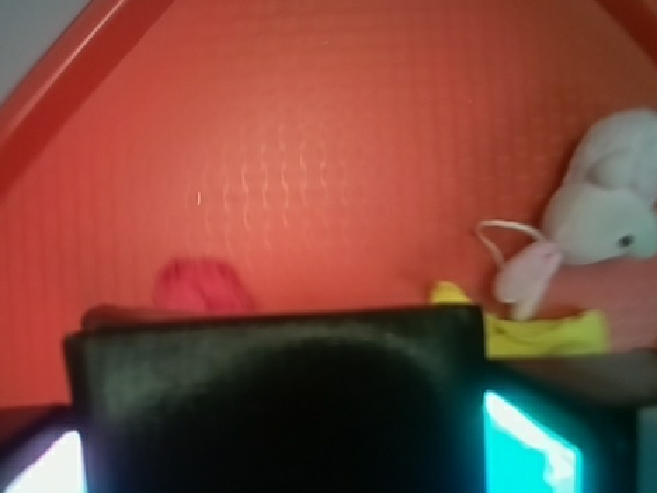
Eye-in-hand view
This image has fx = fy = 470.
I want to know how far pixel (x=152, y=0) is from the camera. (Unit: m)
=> 0.171 meters.
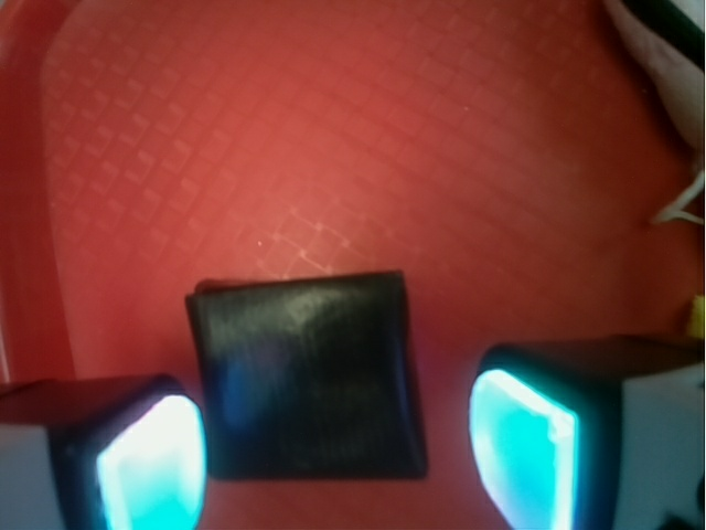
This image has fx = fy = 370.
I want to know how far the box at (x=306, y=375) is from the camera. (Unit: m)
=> 0.078 meters.
